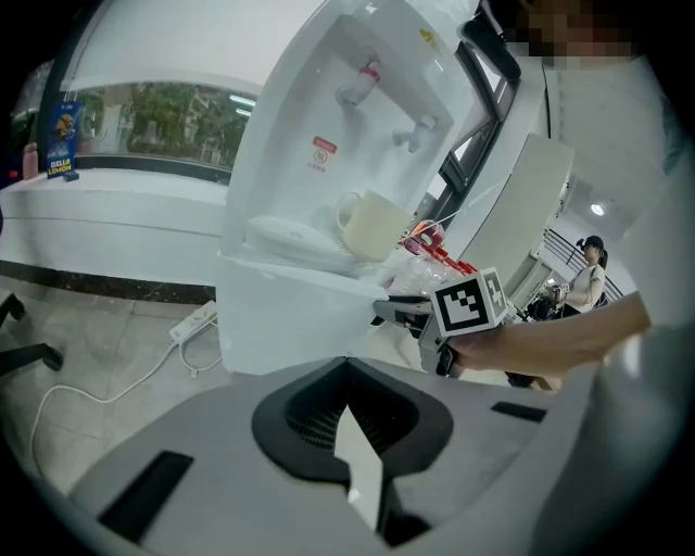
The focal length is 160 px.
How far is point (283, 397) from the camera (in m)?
0.061
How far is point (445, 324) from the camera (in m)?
0.174
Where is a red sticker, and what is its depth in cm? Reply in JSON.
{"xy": [325, 155], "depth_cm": 19.7}
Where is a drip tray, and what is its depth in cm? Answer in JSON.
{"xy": [288, 234], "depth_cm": 20.7}
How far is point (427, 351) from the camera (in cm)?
20.8
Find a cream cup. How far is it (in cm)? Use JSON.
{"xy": [375, 225], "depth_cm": 22.0}
